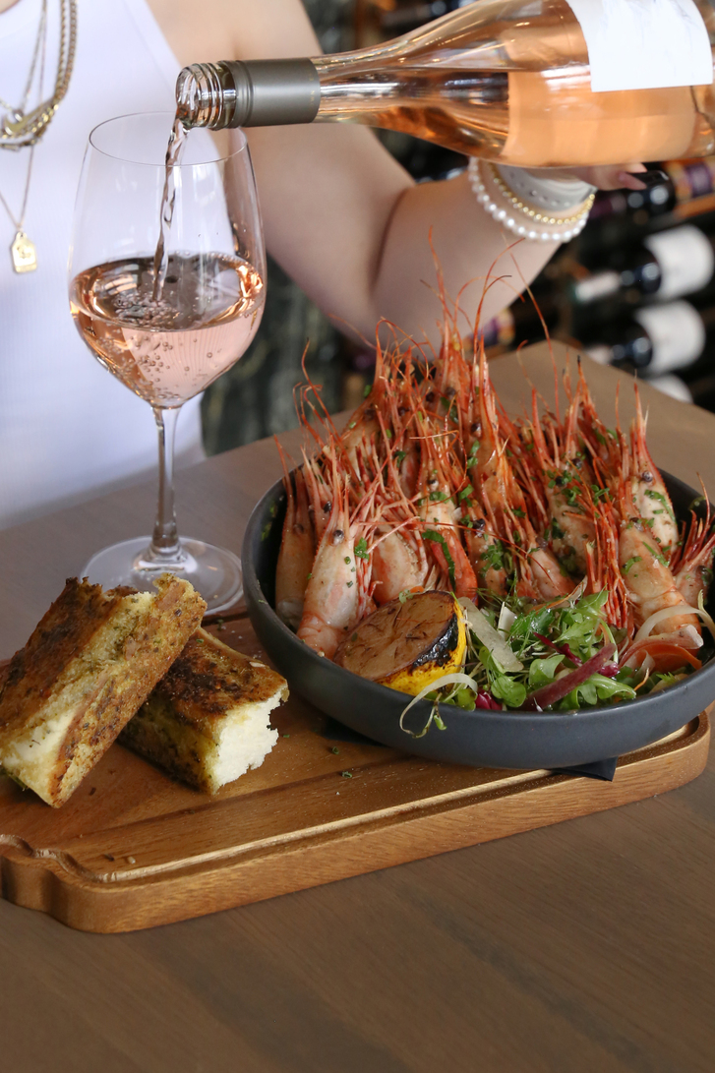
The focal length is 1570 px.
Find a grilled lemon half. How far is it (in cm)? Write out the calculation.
Location: (408, 641)
Opposite edges: (339, 664), (464, 624)
Apparent span = sqrt((464 - 339)**2 + (664 - 624)**2) = 131 px
Real span ~ 5.3 cm
Depth = focal length * real span / apparent span = 1570 * 5.3 / 131 = 63.5 cm
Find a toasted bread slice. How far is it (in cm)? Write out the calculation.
Location: (208, 716)
Opposite edges: (159, 765), (265, 664)
Apparent span = sqrt((265 - 159)**2 + (765 - 664)**2) = 146 px
Real span ~ 6.0 cm
Depth = focal length * real span / apparent span = 1570 * 6.0 / 146 = 64.5 cm
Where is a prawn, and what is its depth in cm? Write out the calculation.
Location: (336, 575)
Opposite edges: (326, 655), (334, 459)
Apparent span = sqrt((334 - 326)**2 + (655 - 459)**2) = 196 px
Real span ~ 8.7 cm
Depth = focal length * real span / apparent span = 1570 * 8.7 / 196 = 69.7 cm
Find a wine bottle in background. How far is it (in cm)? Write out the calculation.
Location: (649, 338)
Opposite edges: (578, 340), (714, 336)
Apparent span = sqrt((714 - 578)**2 + (340 - 336)**2) = 136 px
Real span ~ 14.3 cm
Depth = focal length * real span / apparent span = 1570 * 14.3 / 136 = 165.1 cm
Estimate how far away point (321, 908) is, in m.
0.608
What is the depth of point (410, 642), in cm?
63.1
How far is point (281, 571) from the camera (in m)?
0.725
